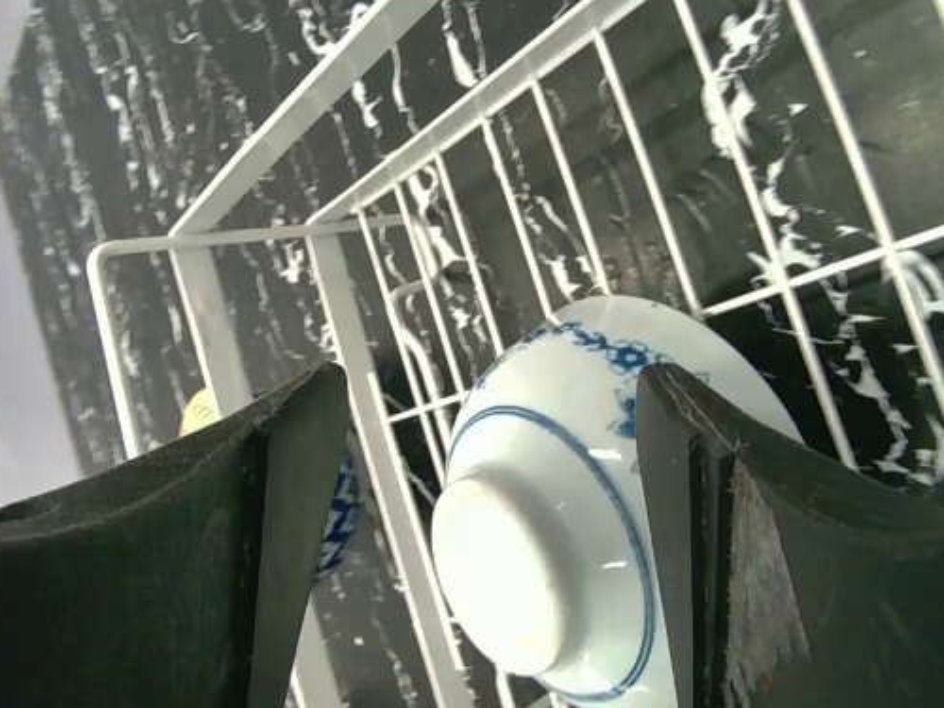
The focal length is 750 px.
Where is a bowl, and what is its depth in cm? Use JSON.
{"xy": [540, 544], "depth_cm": 16.5}
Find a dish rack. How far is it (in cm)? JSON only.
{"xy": [437, 138], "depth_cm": 25.0}
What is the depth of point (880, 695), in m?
0.061
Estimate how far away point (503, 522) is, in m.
0.171
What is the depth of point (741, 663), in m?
0.087
